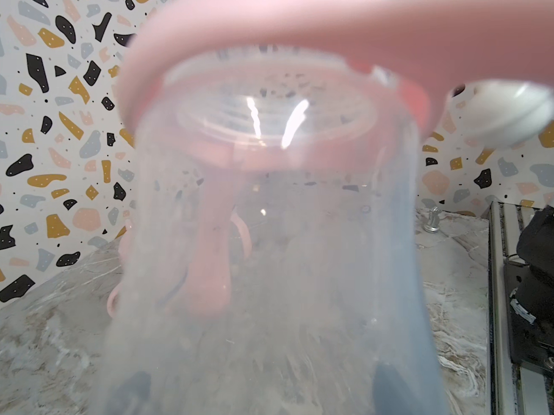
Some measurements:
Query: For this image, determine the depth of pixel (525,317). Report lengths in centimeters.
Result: Roughly 42.6 centimeters from the viewpoint.
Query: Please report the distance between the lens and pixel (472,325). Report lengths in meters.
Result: It's roughly 0.433 meters from the lens.
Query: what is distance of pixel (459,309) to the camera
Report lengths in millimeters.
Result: Roughly 456 millimeters.
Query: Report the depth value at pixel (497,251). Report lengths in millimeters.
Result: Somewhere near 562 millimeters.
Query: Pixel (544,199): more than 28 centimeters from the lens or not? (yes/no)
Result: yes
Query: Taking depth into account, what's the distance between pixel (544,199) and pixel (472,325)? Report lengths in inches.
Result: Close to 16.8 inches.
